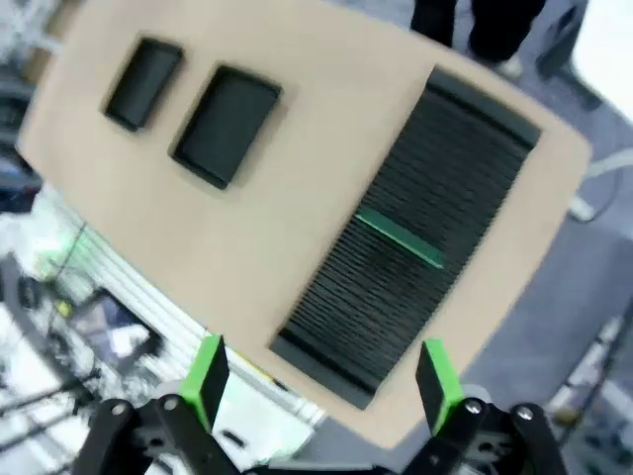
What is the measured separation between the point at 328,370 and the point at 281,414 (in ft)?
0.918

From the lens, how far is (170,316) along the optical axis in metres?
0.767

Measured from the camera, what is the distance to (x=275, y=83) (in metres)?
0.500

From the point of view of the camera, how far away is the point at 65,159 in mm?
667

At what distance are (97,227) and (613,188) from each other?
1830mm

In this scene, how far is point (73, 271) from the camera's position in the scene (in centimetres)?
84.5

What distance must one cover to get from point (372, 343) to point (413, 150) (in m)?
0.283

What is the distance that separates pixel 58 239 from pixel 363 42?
94.9 cm

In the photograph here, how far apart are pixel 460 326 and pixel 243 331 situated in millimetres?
347

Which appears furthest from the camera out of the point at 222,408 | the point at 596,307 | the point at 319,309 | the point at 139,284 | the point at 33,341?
the point at 596,307

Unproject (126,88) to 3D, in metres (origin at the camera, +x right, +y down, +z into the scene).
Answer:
(-0.397, -0.332, 0.613)

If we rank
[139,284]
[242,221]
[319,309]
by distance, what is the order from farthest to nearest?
[139,284]
[242,221]
[319,309]

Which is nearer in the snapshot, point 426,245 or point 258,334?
point 426,245

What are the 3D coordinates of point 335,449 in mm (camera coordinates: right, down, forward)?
(95, 970, 1507)

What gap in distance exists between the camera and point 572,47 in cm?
88.6

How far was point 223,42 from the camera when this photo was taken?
0.555 metres

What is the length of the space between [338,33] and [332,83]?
0.095 m

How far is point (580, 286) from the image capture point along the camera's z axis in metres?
1.202

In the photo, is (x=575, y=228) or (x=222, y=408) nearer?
(x=222, y=408)

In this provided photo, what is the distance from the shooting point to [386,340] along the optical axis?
1.626 feet

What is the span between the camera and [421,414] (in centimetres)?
51.0

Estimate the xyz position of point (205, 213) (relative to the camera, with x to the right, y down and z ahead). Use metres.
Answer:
(-0.188, -0.058, 0.578)

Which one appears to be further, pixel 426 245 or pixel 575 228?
pixel 575 228
